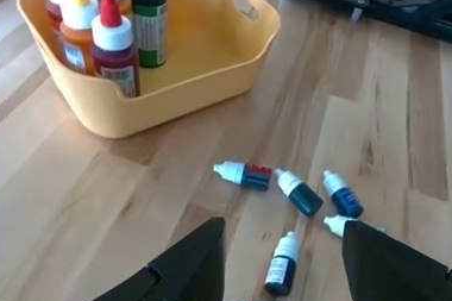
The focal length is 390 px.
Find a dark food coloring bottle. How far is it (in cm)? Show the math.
Pixel: (281, 275)
Edges: (275, 295), (293, 232)
Size in the image = √((293 − 275)² + (295 − 232)²) = 66 px
Actual size ≈ 5.0 cm
Distance = focal length × actual size / size in the image = 390 × 5.0 / 66 = 29.5 cm
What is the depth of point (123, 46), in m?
0.288
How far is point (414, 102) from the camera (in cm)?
45.8
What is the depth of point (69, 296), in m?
0.254
